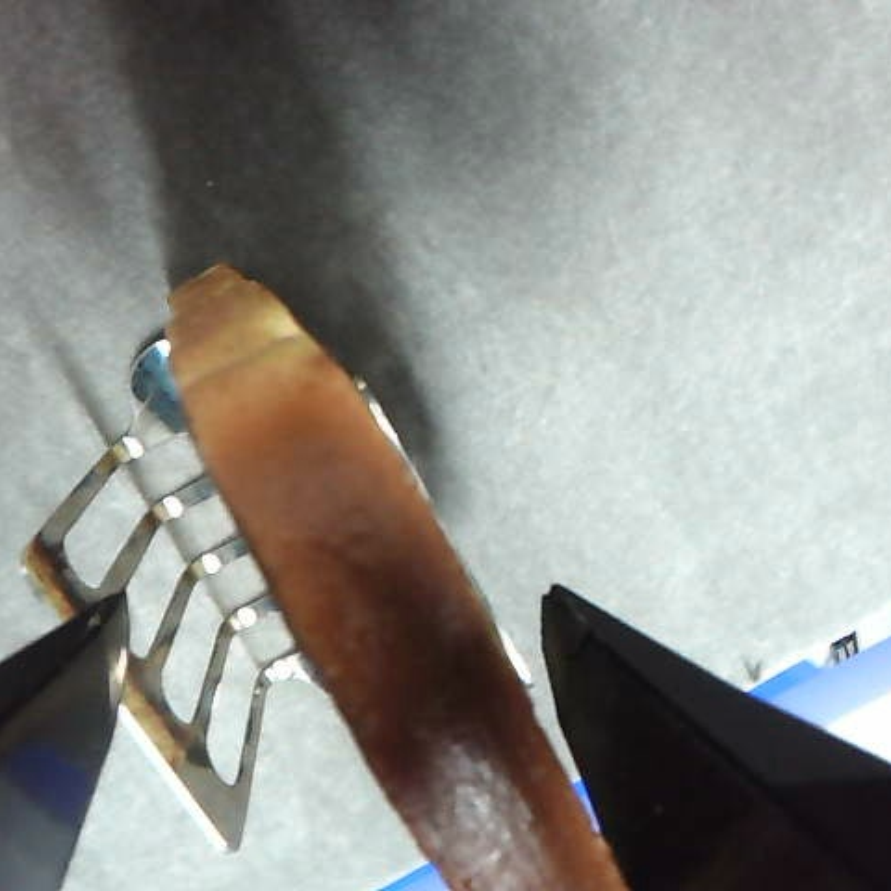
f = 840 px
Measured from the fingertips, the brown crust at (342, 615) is 0.017 m away.
